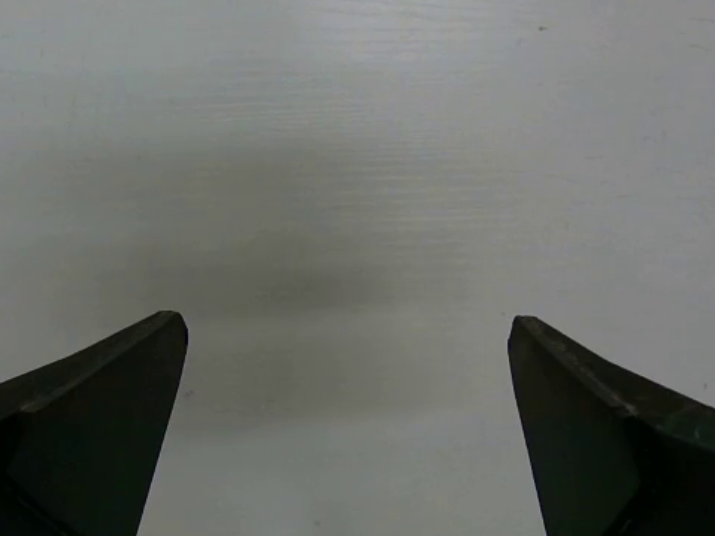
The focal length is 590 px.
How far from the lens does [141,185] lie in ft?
0.756

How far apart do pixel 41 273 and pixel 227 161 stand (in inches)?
3.54

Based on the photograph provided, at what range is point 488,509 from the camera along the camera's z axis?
328 millimetres

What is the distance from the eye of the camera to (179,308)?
0.253m

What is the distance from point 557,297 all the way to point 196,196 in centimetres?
17.1

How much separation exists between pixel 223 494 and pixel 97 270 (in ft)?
0.435

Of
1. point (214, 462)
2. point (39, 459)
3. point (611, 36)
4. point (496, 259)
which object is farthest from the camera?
point (214, 462)

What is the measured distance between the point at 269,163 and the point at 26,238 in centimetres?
10.1

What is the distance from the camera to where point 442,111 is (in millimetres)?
235

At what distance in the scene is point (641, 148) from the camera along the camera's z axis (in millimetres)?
254

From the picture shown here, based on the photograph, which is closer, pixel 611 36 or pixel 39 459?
pixel 39 459

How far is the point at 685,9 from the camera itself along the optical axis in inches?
9.15

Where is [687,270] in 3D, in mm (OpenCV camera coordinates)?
(161, 1, 283)

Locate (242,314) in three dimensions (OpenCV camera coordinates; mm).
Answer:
(-50, 20, 259)

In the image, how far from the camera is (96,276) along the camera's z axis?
24.3 centimetres

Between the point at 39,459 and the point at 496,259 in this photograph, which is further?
the point at 496,259

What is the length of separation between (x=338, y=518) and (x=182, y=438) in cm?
9.7

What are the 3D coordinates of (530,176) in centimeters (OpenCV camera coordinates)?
(7.5, -3.9, 25.2)

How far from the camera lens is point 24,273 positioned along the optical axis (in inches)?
9.37

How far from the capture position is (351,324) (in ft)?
0.881

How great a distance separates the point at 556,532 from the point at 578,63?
7.41 inches

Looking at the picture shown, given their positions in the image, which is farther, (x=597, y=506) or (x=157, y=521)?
(x=157, y=521)

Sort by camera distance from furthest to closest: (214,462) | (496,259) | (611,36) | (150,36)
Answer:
(214,462) → (496,259) → (611,36) → (150,36)
